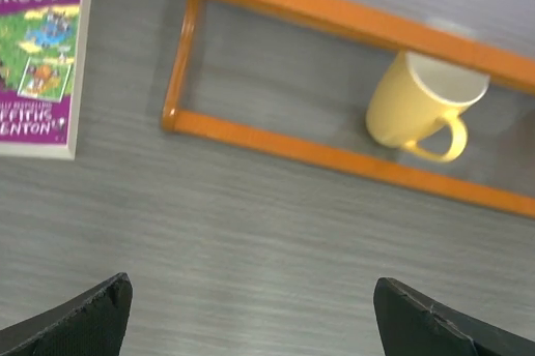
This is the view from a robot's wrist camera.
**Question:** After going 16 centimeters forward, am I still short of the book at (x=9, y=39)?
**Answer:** yes

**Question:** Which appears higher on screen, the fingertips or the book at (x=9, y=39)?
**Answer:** the book at (x=9, y=39)

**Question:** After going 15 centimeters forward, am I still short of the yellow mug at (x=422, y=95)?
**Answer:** yes

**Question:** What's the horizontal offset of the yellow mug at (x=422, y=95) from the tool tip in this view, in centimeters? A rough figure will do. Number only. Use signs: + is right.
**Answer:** 14

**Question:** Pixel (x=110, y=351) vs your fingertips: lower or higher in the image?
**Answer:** lower

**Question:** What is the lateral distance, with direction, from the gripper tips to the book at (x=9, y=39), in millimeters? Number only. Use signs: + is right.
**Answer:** -228

